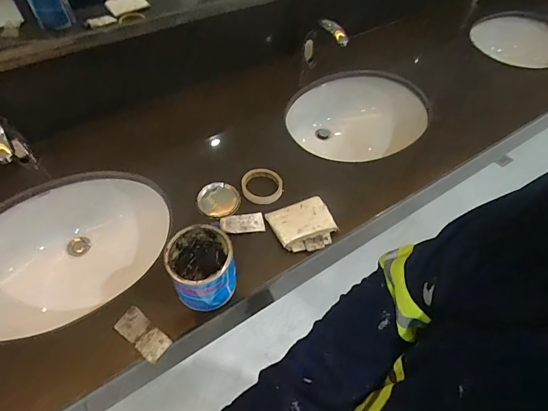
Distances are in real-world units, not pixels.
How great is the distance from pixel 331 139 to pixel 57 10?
962 millimetres

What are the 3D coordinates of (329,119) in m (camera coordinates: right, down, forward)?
(0.192, -0.297, 1.216)

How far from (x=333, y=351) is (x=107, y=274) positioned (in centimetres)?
72.1

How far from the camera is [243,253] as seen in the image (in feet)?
2.34

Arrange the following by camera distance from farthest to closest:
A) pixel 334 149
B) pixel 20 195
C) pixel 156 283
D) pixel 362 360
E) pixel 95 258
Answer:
pixel 334 149
pixel 95 258
pixel 20 195
pixel 156 283
pixel 362 360

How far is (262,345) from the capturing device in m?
1.41

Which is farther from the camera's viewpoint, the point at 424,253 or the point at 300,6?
the point at 300,6

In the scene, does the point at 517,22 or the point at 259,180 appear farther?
the point at 517,22

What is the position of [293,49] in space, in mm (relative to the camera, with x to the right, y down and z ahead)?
(77, -590, 1323)

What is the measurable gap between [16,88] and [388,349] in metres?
0.91

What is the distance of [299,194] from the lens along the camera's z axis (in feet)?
3.99

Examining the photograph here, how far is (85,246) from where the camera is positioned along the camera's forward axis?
0.94 m

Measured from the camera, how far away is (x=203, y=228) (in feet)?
2.03

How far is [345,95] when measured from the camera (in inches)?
45.79

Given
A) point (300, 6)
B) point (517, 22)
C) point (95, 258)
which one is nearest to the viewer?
point (95, 258)

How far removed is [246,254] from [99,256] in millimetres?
444

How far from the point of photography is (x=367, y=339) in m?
0.34

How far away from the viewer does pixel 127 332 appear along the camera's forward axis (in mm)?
634

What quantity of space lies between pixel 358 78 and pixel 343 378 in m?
0.99

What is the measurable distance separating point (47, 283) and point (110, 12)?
919 millimetres

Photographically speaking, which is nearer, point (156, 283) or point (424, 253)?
point (424, 253)

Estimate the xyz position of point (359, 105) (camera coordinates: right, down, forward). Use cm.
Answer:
(29.4, -34.0, 119.6)

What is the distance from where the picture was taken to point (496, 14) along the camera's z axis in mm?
1418
